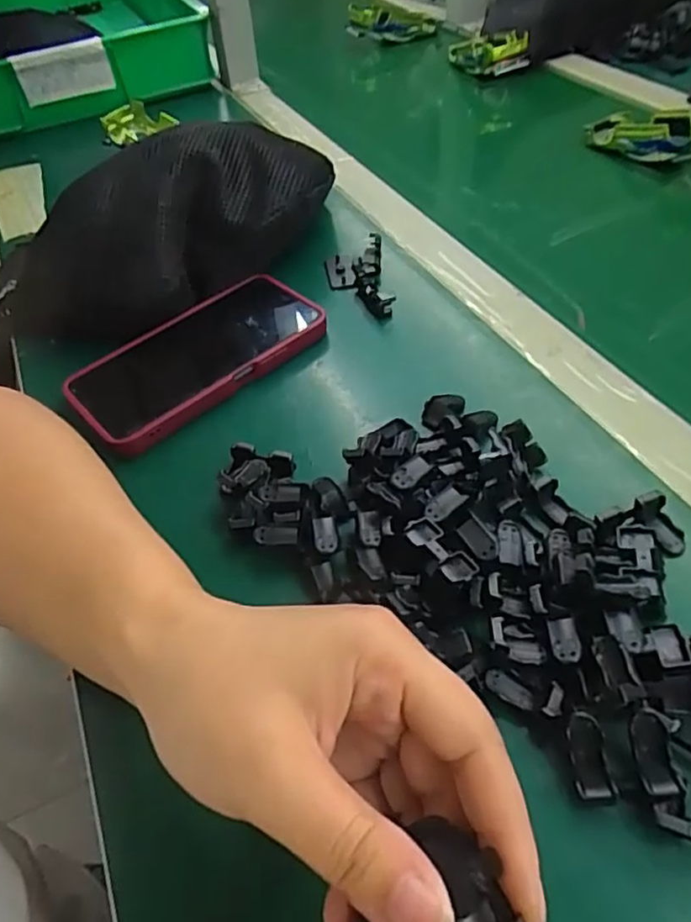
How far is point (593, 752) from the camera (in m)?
0.23
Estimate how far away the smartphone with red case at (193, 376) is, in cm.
43.0
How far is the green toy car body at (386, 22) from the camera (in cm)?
88.3
